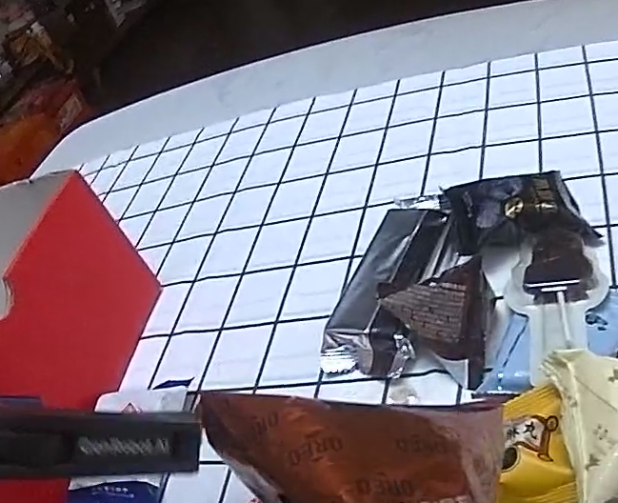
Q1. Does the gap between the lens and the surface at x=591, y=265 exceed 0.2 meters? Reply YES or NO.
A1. YES

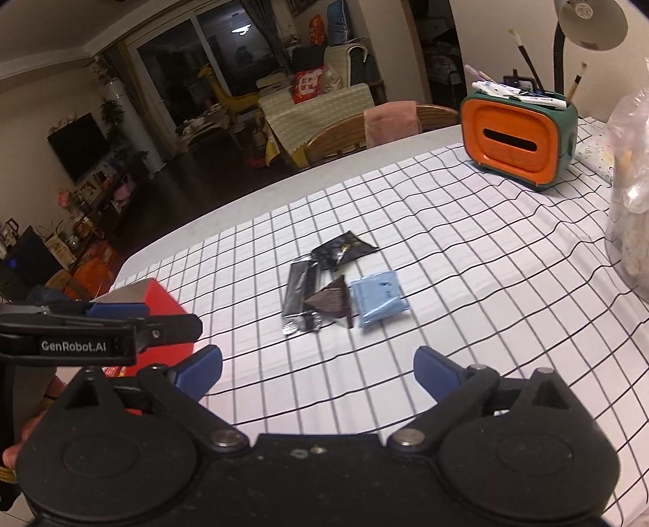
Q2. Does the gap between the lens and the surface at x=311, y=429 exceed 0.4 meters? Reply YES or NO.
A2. NO

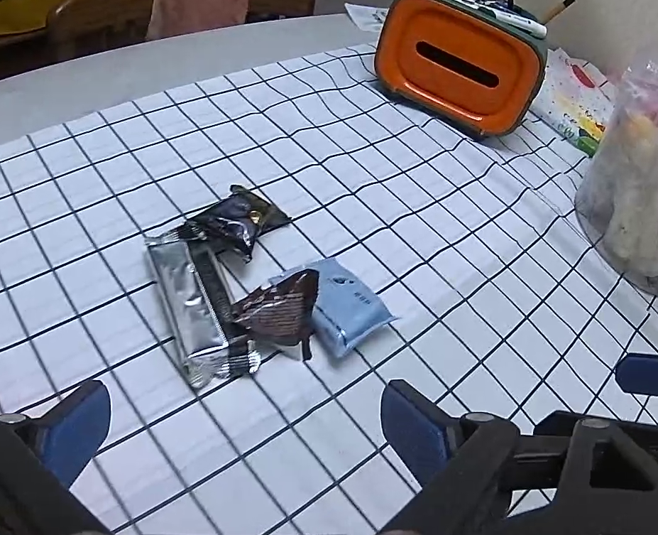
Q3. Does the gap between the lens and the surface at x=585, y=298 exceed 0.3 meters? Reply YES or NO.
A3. YES

